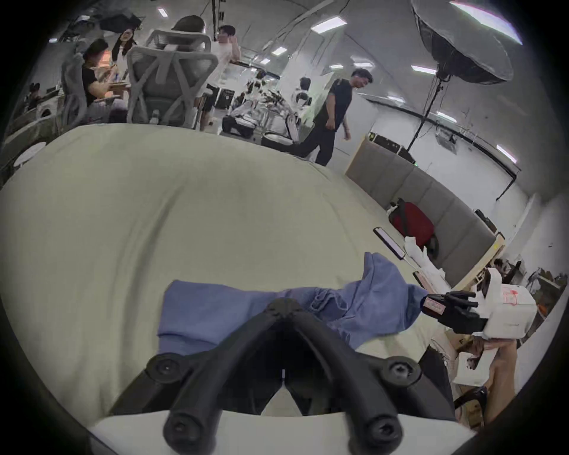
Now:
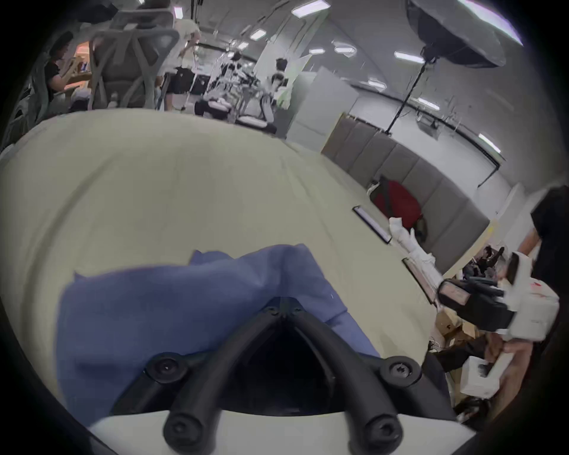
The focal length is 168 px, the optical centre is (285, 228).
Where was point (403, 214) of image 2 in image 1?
[417, 233]
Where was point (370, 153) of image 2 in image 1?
[390, 176]
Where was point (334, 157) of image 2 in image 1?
[357, 179]
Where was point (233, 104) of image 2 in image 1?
[258, 120]
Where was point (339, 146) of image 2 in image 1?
[362, 169]
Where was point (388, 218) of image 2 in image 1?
[403, 237]
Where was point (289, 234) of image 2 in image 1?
[328, 250]
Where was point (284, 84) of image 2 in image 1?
[308, 103]
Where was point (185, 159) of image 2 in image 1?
[245, 187]
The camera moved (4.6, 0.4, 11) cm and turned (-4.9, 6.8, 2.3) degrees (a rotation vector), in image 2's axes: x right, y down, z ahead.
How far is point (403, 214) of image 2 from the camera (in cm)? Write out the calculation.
Match in image 1: (417, 233)
Lens distortion: too large to triangulate
Depth by eye: about 62.5 cm
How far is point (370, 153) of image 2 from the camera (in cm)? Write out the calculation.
Match in image 1: (390, 176)
Lens distortion: too large to triangulate
Depth by eye: about 83.4 cm
